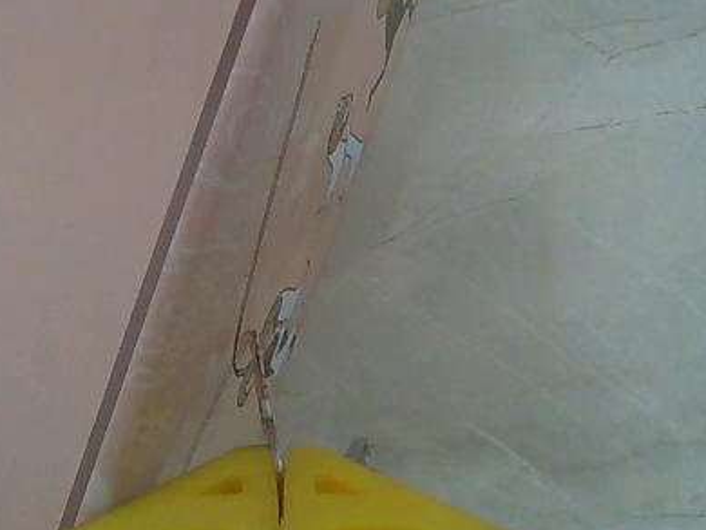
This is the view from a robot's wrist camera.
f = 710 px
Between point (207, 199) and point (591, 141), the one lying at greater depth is point (591, 141).
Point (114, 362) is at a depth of 8.3 cm.
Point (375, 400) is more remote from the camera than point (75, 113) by 6.6 cm.
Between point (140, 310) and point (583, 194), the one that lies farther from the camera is point (583, 194).
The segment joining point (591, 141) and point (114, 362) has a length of 10.3 cm.
